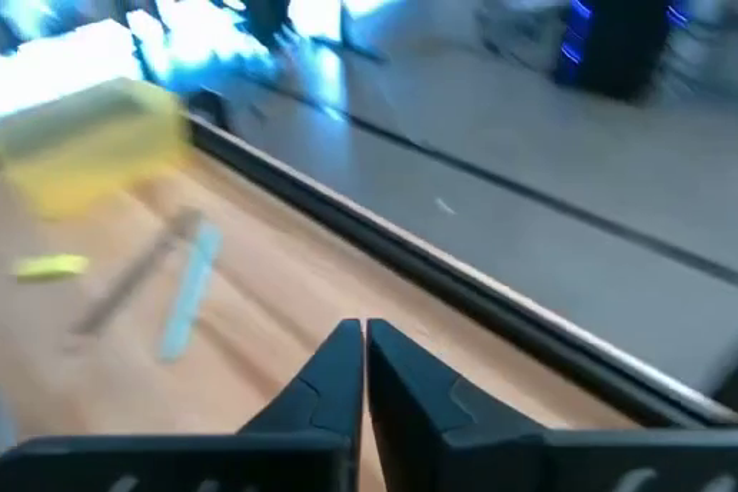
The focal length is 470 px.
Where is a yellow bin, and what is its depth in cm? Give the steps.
Position in the image: (87, 143)
Edges: (4, 177), (185, 116)
Size in pixels = √((185 − 4)² + (177 − 116)²) = 191 px
Physical size ≈ 18.4 cm
Distance from the camera = focal length × physical size / size in pixels = 470 × 18.4 / 191 = 45.3 cm
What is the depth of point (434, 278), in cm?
35.0
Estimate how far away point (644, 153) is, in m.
1.955
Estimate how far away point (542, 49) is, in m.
2.895
